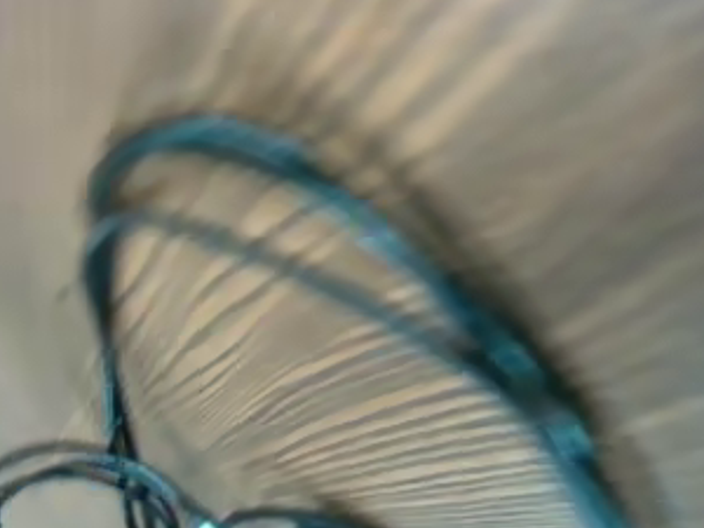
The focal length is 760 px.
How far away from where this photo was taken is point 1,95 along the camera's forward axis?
0.282 metres

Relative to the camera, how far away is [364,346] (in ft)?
0.599

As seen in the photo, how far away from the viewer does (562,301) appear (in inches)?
5.01

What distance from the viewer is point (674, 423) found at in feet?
0.399

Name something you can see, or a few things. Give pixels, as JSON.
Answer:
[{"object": "cables", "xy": [578, 451]}]

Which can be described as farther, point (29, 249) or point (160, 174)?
point (29, 249)

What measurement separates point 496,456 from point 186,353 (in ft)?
0.480

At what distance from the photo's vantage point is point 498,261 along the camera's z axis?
134mm

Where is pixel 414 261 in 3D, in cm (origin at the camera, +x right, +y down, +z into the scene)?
(1.3, 0.0, 15.2)

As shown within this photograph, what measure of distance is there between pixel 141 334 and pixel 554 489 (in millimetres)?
198

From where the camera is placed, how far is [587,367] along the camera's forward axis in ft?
0.428

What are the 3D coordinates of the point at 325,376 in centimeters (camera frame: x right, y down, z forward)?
(-0.7, 3.1, 20.5)

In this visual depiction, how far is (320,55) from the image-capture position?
143mm

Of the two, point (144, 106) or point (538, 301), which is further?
point (144, 106)

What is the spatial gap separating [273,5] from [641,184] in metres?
0.077

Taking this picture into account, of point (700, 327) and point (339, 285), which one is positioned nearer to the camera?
point (700, 327)

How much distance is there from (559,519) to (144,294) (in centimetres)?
17.5

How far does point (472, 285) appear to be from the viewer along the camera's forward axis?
142mm
